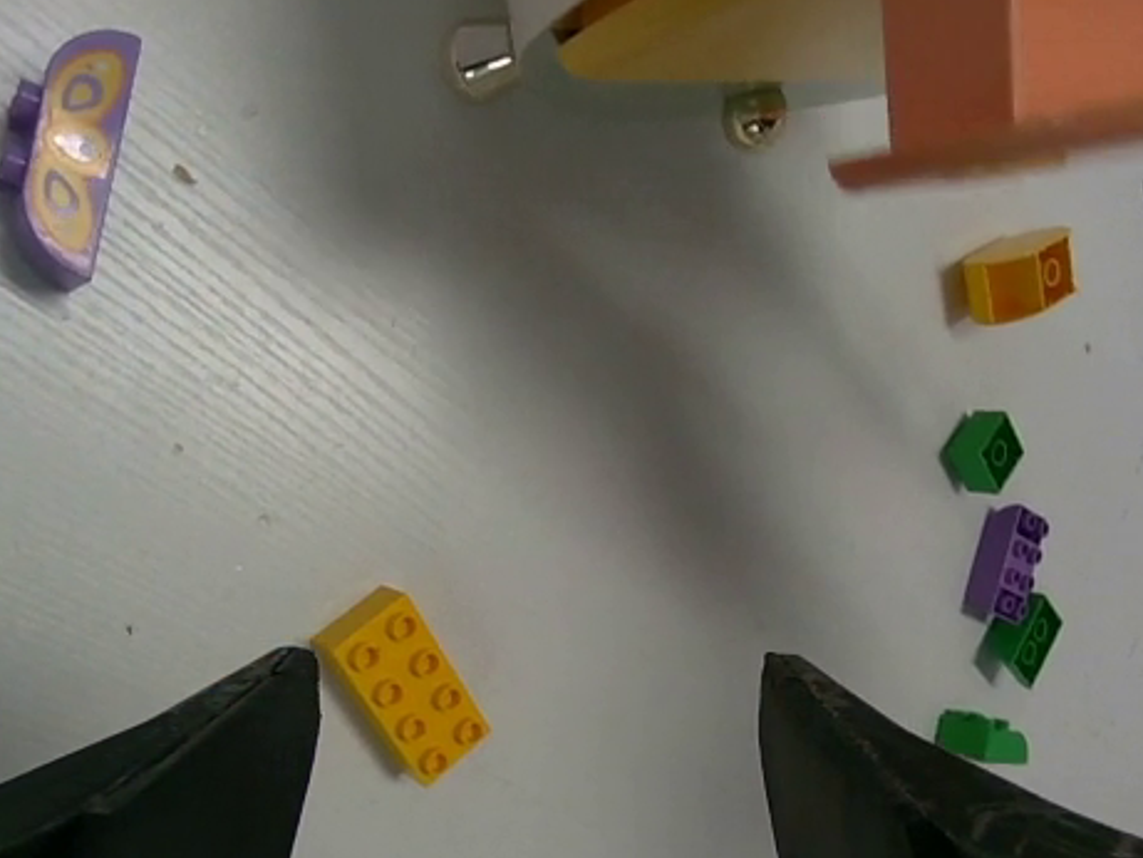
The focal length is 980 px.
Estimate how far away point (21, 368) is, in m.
0.27
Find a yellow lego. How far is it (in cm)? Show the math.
Position in the image: (402, 680)
Edges: (352, 608), (456, 760)
Span in pixels = sqrt((456 - 352)**2 + (760 - 608)**2) = 184 px
Physical span ~ 6.6 cm
Distance = focal length * physical span / span in pixels = 980 * 6.6 / 184 = 35.2 cm
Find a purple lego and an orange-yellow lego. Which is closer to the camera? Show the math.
Purple lego: at (1007, 559), depth ~ 53.9 cm
Orange-yellow lego: at (1015, 274), depth ~ 47.8 cm
Depths: 47.8 < 53.9
Closer: orange-yellow lego
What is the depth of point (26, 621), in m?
0.28
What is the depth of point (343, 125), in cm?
30.8
